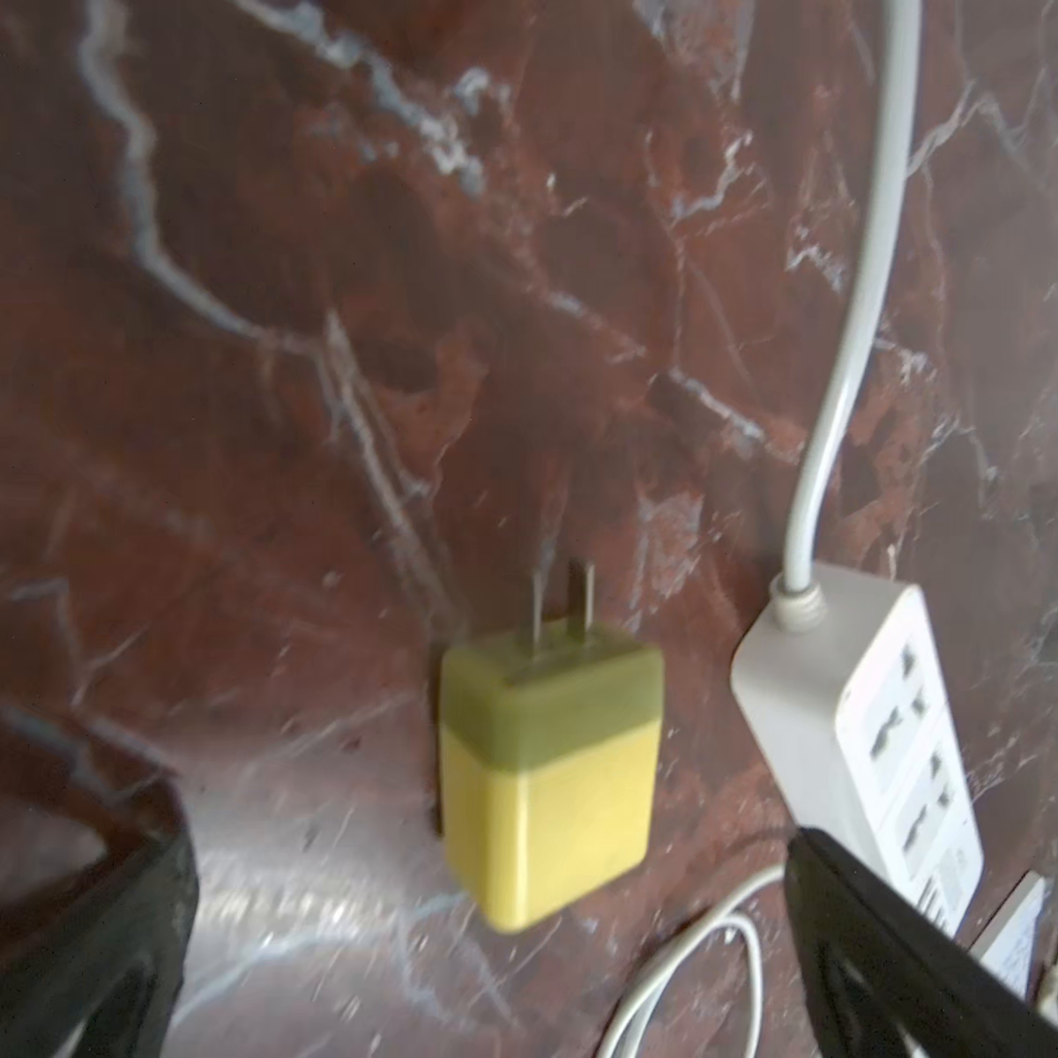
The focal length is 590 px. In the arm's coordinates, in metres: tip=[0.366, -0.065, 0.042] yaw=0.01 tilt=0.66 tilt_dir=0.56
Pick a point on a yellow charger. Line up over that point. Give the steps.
Yellow charger: at (546, 778)
Going straight down, the gripper lands at: (405, 773)
Offset right in the image ≈ 0.014 m
Offset up in the image ≈ 0.007 m
Image right, in the arm's axes = (cos(yaw), sin(yaw)) = (cos(0.01), sin(0.01)) = (1.000, 0.010)
Image up, in the arm's axes = (-sin(yaw), cos(yaw)) = (-0.010, 1.000)
Move = offset right × image right + offset up × image up = 0.014 × (1.000, 0.010) + 0.007 × (-0.010, 1.000) = (0.014, 0.007) m
Target = tip + move = (0.366, -0.065) + (0.014, 0.007) = (0.380, -0.058) m
Distance to move = √(0.014² + 0.007²) = 0.016 m
Lined up already (within 0.02 m)? 0.016 < 0.02, so yes
